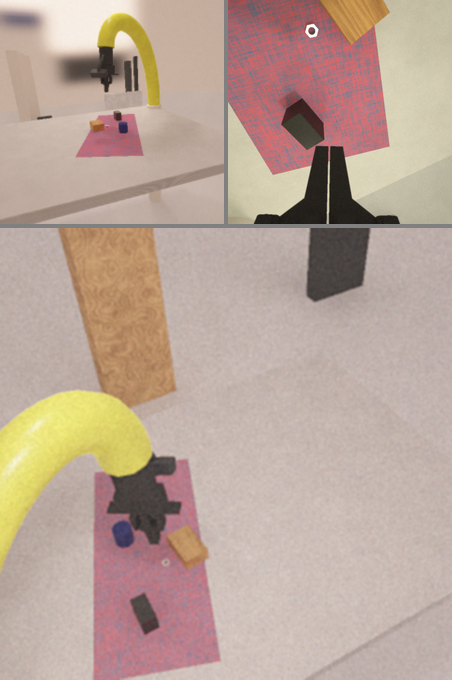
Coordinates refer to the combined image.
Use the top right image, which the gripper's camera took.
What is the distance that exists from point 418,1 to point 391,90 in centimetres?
10.7

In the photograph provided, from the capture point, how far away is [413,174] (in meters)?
1.390

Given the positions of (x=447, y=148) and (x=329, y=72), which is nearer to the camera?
(x=329, y=72)

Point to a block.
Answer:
(304,124)

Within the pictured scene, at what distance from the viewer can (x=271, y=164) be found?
0.297 metres

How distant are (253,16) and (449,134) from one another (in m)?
0.332

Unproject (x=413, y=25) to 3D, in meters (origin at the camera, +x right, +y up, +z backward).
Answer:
(0.086, 0.103, -0.216)

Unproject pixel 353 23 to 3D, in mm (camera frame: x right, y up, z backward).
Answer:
(13, 88, -179)

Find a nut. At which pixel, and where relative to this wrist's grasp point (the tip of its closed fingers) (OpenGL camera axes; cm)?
(308,32), offset (-3.0, 11.6, -9.9)

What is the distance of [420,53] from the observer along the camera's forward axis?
0.233 meters

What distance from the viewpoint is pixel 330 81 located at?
0.781 feet

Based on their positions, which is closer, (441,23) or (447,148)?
(441,23)

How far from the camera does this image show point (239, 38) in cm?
20.1

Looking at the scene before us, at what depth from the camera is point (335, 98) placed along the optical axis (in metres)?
0.250

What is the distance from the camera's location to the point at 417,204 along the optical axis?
5.192 ft

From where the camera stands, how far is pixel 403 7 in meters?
0.205

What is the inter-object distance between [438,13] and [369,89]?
0.382 feet

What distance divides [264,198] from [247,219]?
0.236 feet
